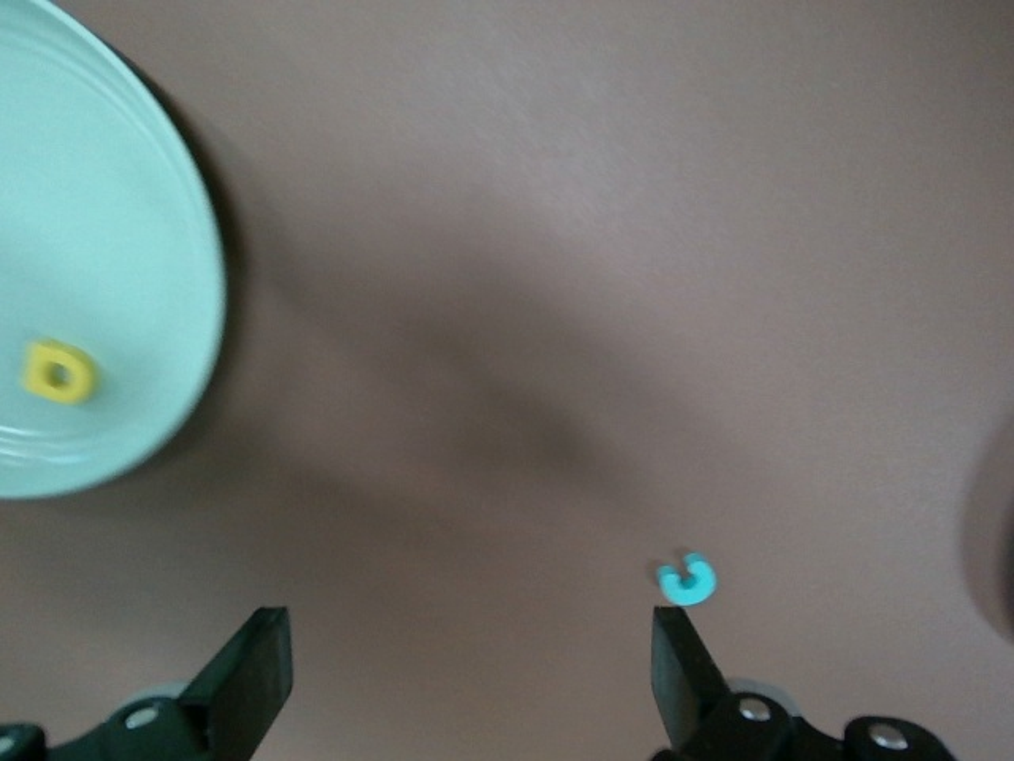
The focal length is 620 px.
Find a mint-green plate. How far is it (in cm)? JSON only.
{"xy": [111, 249], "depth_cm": 24.7}
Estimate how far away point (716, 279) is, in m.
0.256
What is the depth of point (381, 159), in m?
0.243
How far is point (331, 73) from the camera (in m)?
0.234
